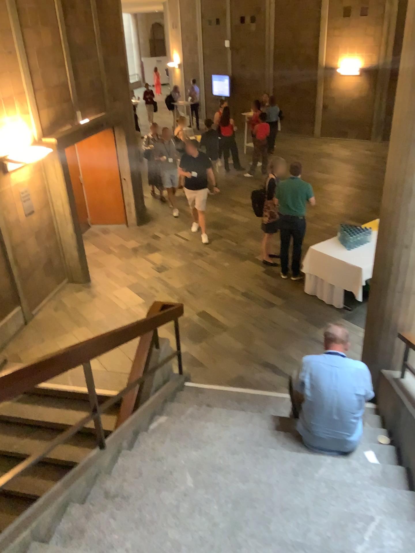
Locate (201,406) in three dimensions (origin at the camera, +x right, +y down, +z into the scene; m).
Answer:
(-0.05, 1.24, 4.19)

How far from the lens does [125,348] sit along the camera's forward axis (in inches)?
123

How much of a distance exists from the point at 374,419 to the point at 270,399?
99cm

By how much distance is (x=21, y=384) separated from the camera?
6.98 ft

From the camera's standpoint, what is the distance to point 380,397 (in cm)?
417

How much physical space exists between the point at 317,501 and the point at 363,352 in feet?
6.68

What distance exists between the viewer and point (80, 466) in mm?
2744

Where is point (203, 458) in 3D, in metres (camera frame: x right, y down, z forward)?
(-0.02, 1.31, 3.20)

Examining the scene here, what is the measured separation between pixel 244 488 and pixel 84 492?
0.94 metres

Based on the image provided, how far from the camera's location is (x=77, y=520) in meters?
2.38

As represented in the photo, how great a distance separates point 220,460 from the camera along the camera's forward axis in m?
3.17

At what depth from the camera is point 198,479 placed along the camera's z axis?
9.47ft

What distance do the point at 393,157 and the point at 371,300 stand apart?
128 centimetres

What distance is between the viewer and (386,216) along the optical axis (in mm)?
3854

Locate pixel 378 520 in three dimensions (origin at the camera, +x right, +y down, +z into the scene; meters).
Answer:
(0.92, 1.33, 2.44)

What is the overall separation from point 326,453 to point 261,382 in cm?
152

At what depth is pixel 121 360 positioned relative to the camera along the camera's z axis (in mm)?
3084
